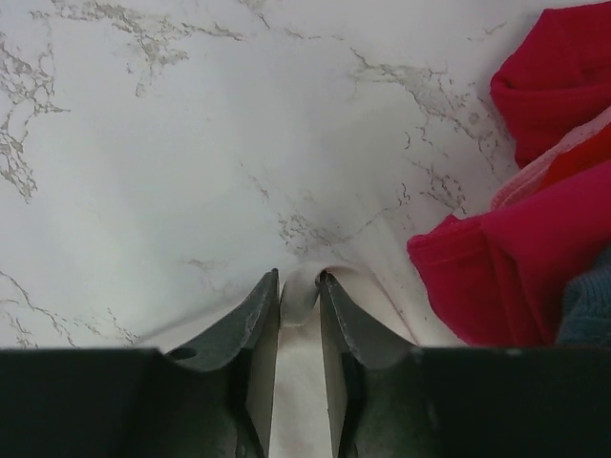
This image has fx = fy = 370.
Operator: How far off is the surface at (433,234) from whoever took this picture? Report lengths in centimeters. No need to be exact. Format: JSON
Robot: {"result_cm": 12}
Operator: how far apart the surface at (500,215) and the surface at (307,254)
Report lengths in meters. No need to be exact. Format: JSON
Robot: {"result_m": 0.09}
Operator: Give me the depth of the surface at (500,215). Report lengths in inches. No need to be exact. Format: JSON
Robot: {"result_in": 4}
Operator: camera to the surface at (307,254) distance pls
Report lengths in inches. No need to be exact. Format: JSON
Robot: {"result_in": 7}
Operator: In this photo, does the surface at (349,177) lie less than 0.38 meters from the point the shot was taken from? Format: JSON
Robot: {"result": true}
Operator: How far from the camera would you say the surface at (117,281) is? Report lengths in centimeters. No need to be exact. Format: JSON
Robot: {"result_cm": 20}
